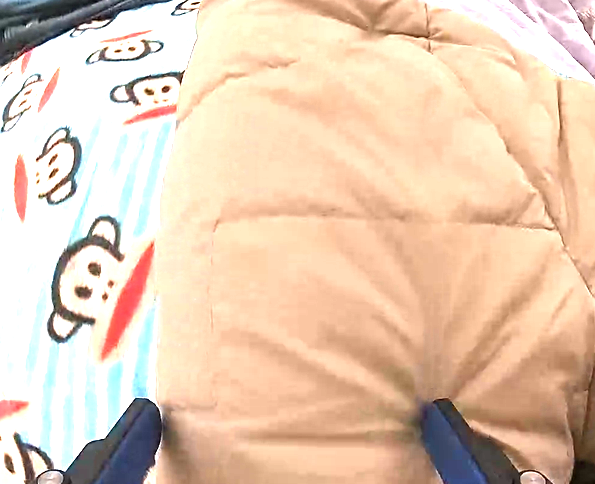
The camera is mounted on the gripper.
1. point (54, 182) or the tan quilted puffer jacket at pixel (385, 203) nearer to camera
The tan quilted puffer jacket at pixel (385, 203).
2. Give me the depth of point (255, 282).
~10.6 cm.
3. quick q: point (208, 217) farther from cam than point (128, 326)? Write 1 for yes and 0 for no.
0
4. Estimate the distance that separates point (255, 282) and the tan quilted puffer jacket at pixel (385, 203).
~4.7 cm.
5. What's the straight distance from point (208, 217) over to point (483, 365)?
~9.9 cm.
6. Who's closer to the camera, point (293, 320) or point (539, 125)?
Point (293, 320).
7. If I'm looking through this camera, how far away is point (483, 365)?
~10.0 cm.
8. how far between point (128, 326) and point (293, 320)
~12.9 cm.
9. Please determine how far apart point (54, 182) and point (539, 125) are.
~29.0 cm.
